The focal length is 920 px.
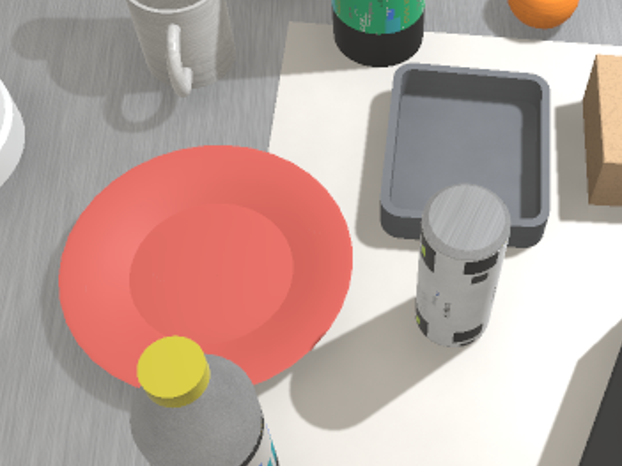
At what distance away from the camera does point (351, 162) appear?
0.723m

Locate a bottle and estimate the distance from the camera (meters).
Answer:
(206, 436), 0.459 meters

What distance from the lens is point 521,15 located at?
2.488ft

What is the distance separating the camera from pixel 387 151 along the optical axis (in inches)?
27.10

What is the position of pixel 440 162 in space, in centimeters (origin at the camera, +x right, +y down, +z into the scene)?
(10.1, -5.5, 71.4)

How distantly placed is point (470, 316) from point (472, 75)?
0.223m

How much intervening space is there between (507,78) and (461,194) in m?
0.212

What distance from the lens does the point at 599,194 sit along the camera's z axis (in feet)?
2.213

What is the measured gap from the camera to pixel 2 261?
698 mm

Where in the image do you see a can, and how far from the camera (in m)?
(459, 263), 0.530 m

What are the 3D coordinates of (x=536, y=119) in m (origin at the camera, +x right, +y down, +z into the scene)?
(0.181, -0.092, 0.730)

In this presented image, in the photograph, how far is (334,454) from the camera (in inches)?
23.89

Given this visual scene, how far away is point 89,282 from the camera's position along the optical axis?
0.669 m

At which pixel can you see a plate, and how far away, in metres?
[208,261], 0.682 metres

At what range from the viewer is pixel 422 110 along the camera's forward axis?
0.741 m
